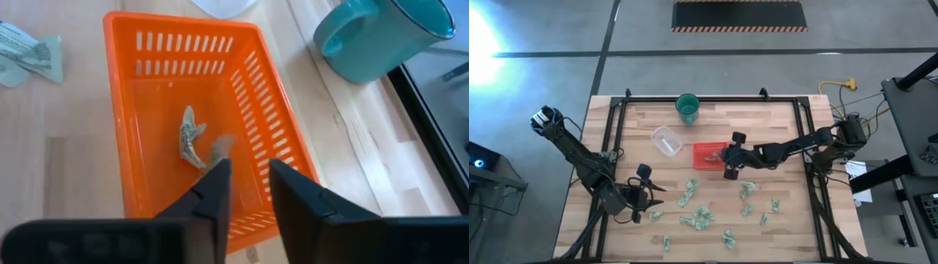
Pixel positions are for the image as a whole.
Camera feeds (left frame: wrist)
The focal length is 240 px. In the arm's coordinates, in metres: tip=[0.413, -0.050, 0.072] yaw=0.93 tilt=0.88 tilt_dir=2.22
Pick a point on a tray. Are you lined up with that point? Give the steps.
Tray: at (242, 88)
Going straight down, the gripper lands at: (212, 203)
Offset right in the picture ≈ 0.017 m
Offset up in the picture ≈ 0.095 m
Picture right, in the arm's axes = (cos(yaw), sin(yaw)) = (cos(0.93), sin(0.93)) = (0.598, 0.802)
Picture up, in the arm's axes = (-sin(yaw), cos(yaw)) = (-0.802, 0.598)
Move = offset right × picture right + offset up × picture up = 0.017 × (0.598, 0.802) + 0.095 × (-0.802, 0.598) = (-0.066, 0.070) m
Target = tip + move = (0.413, -0.050) + (-0.066, 0.070) = (0.347, 0.020) m
Distance to move = √((-0.066)² + 0.070²) = 0.096 m
Lined up (within 0.02 m)? 0.096 ≥ 0.02, so no
